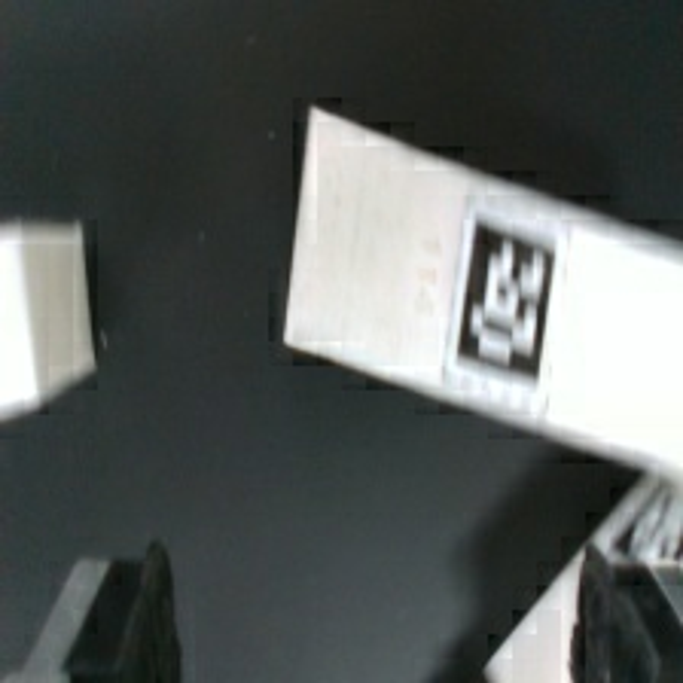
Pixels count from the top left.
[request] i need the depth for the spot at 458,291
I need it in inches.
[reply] I'd estimate 4.2 inches.
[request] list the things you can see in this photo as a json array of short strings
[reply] ["white block with a black and white square tag", "white block at the left edge", "partly visible white piece with a tag at the bottom right", "two gripper fingers", "dark surface"]
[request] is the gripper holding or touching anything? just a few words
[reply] nothing between the fingers
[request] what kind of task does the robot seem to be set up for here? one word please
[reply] assembly
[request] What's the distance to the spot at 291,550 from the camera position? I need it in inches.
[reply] 5.5 inches or so.
